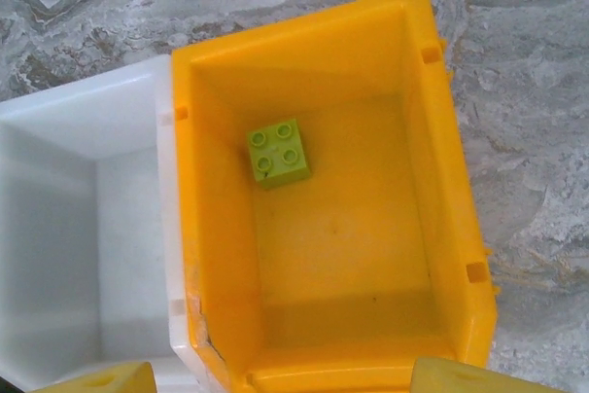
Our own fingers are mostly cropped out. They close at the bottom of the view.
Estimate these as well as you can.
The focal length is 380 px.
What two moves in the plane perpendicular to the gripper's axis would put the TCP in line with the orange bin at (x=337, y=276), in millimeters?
To center the orange bin at (x=337, y=276) on the tool axis, the gripper moves 34 mm right and 47 mm down.
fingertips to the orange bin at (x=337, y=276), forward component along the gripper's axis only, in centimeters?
About 12.3 cm, forward only.
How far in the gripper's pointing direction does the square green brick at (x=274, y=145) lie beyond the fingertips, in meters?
The square green brick at (x=274, y=145) is 0.155 m ahead.
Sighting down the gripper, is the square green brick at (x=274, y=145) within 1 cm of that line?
no
